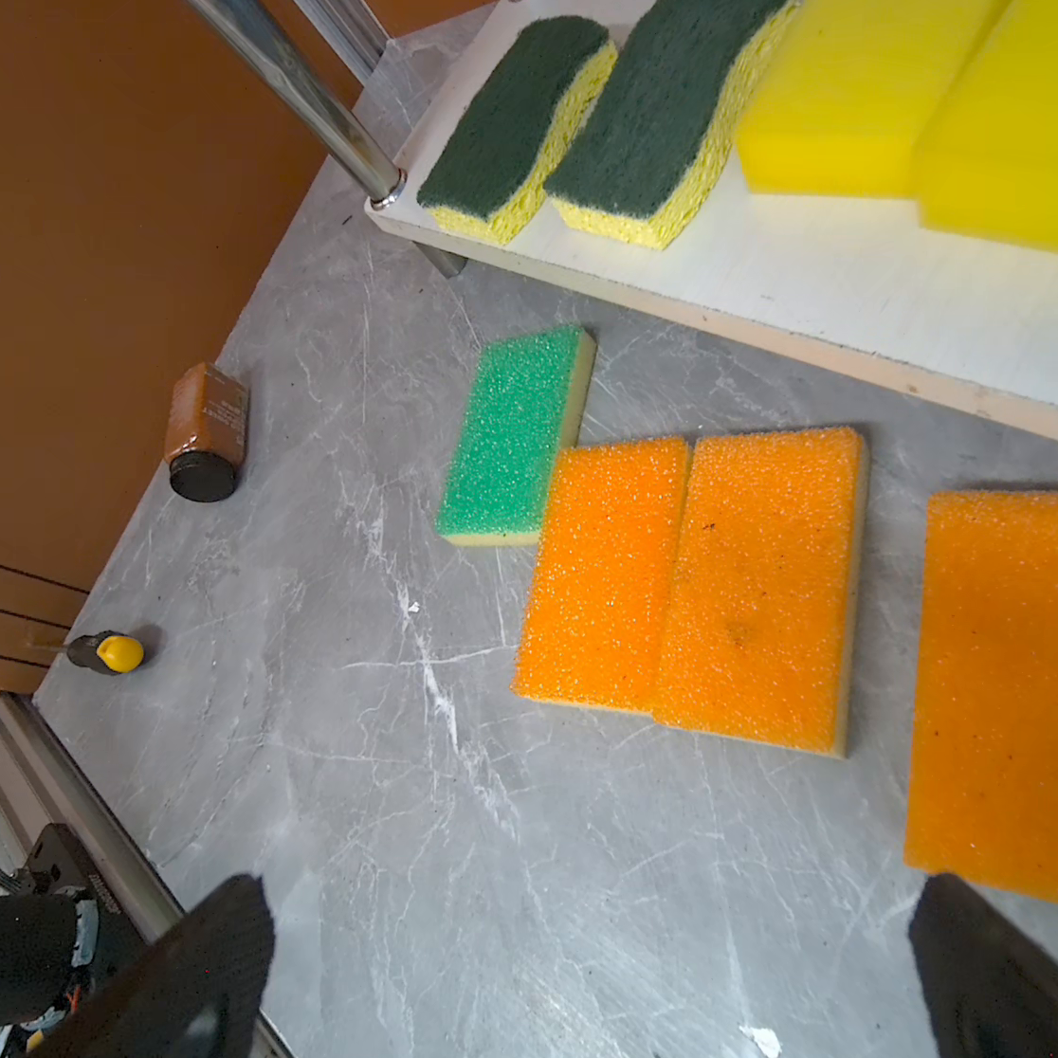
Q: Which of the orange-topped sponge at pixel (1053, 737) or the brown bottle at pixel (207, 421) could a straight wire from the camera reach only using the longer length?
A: the brown bottle
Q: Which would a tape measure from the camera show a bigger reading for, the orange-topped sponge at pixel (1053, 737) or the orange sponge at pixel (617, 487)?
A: the orange sponge
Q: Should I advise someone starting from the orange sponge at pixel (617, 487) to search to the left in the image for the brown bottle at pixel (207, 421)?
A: yes
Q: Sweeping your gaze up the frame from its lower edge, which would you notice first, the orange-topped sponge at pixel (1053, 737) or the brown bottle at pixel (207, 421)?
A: the orange-topped sponge
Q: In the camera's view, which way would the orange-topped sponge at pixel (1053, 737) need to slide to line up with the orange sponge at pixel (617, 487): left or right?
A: left
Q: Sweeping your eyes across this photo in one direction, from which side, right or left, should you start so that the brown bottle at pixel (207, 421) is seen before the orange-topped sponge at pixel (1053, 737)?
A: left
